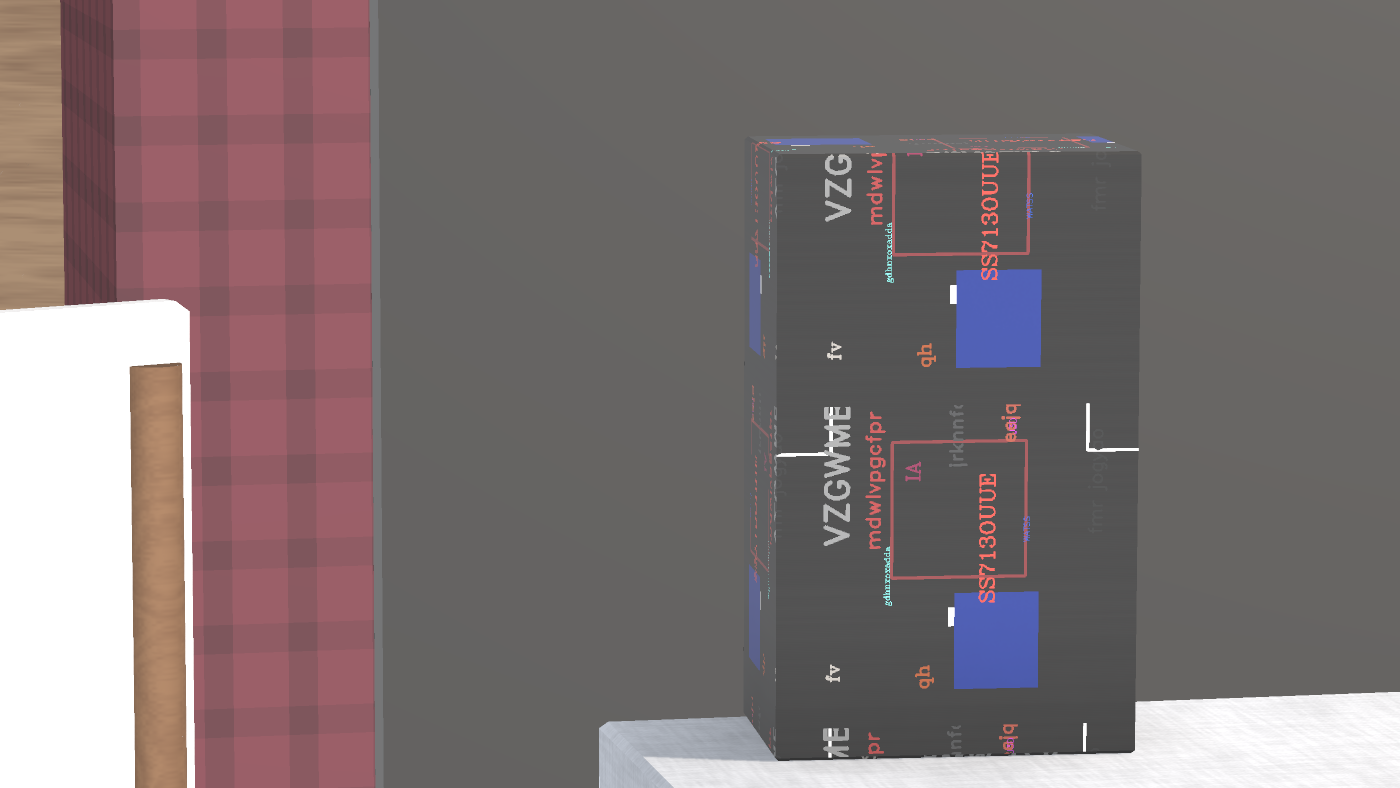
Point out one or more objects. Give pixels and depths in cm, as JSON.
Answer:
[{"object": "box", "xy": [941, 444], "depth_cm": 127.0}]

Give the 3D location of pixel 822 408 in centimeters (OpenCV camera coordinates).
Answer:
(3.1, 0.4, 126.5)

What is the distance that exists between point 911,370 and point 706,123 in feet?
1.324

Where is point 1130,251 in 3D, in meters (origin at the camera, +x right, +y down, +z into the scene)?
(0.108, -0.036, 1.269)

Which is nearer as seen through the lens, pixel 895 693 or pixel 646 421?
pixel 895 693

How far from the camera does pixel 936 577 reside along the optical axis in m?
1.274

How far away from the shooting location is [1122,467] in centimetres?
127.6

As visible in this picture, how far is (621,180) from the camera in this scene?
1.654 meters

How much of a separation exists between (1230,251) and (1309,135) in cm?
4.7

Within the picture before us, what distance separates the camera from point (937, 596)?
127.4 centimetres

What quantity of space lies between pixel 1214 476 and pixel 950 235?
463 millimetres

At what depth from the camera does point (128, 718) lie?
2496mm

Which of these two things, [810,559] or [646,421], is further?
[646,421]

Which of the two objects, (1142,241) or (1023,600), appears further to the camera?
(1142,241)

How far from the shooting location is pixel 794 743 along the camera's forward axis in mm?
1274

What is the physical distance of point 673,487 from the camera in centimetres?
167.0

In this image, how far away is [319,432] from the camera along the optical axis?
11.260 ft

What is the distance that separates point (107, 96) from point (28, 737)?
103.2cm
